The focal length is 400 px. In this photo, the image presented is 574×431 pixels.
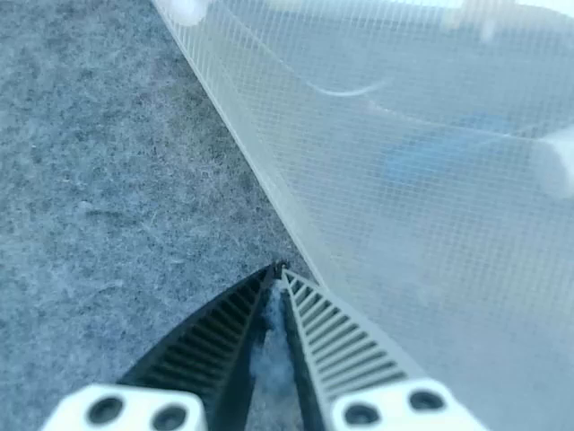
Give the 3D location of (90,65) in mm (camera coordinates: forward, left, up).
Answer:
(168, 82, 62)

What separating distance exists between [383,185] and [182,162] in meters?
0.08

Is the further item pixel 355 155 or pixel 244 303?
pixel 355 155

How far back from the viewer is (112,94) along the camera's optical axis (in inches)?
6.53

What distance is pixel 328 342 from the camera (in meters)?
0.10

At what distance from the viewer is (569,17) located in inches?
5.27

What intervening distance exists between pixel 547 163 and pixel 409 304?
66 mm

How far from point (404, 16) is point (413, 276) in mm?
93

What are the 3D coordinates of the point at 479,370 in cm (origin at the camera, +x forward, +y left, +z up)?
(13.3, -6.3, -5.0)

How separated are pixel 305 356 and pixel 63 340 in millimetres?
113

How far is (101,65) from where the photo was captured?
168mm

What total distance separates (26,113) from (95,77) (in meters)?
0.03

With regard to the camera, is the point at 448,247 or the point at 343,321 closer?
the point at 343,321

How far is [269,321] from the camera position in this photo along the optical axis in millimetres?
118

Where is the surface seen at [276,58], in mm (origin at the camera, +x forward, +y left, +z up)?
(155, 4, 60)

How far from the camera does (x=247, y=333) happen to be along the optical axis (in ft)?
0.34

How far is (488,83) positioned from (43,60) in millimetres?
176

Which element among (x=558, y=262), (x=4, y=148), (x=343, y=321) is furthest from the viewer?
(x=4, y=148)

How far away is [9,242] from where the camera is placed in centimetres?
16.5

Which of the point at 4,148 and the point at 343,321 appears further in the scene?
the point at 4,148

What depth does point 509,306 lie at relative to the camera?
13.4 cm

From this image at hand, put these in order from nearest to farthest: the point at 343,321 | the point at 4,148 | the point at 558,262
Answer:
1. the point at 343,321
2. the point at 558,262
3. the point at 4,148

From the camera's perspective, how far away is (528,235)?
0.14m
